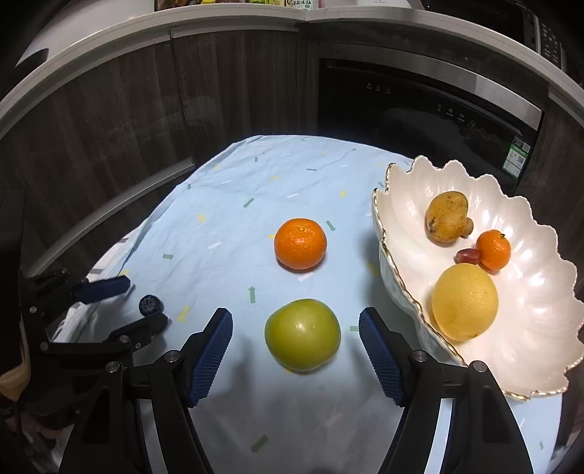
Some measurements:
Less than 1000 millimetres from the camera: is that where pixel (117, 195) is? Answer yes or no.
yes
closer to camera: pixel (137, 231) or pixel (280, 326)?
pixel (280, 326)
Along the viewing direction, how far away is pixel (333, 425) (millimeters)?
113 millimetres
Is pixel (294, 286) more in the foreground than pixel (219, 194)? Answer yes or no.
yes
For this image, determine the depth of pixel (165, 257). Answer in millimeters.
204 millimetres
